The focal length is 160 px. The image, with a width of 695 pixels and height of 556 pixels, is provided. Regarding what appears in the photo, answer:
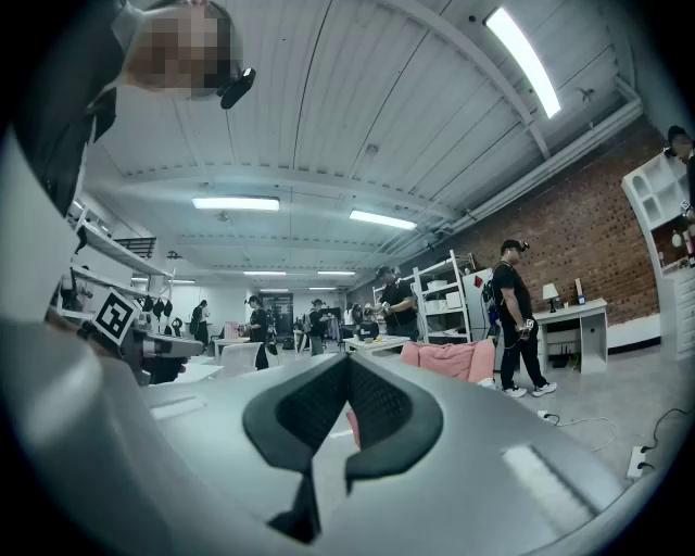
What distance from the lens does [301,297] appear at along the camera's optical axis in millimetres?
5381

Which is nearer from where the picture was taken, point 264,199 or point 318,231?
point 264,199

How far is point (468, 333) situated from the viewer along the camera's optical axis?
2113 mm

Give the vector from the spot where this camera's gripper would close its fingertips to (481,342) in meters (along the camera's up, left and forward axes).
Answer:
(-0.347, -0.751, 0.628)

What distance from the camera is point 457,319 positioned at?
273.3cm

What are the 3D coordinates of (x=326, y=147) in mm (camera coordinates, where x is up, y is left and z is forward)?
(1327, 244, 1497)

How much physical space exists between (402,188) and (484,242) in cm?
185.4

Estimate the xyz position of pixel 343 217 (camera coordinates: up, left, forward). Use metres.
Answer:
(0.971, 0.100, 2.871)

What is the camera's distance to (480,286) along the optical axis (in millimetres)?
2078

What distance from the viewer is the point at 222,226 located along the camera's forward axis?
2.65 metres

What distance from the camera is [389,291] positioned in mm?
2239

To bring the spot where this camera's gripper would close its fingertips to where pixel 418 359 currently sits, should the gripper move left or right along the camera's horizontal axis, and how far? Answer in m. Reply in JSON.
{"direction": "right", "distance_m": 0.472}

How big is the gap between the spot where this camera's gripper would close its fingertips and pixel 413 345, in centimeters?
117.8

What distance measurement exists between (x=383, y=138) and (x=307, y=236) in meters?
2.53

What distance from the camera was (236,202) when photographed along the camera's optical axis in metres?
1.70

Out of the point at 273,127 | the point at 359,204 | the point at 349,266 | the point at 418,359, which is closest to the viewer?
the point at 418,359

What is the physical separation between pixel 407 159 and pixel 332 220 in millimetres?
1740

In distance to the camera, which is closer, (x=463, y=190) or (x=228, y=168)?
(x=228, y=168)

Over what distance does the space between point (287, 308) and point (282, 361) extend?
180.7 cm

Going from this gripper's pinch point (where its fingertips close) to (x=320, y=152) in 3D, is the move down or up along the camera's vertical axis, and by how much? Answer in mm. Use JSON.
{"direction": "up", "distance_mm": 1362}

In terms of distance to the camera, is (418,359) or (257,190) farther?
(257,190)

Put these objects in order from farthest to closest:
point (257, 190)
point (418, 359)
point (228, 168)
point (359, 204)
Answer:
point (359, 204), point (257, 190), point (228, 168), point (418, 359)

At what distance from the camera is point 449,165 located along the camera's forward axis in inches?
67.67

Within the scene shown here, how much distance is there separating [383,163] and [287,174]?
1166 mm

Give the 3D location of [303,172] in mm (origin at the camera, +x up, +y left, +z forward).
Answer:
(1220, 560, 1796)

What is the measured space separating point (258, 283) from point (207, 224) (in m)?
2.71

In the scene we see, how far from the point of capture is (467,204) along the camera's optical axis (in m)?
2.52
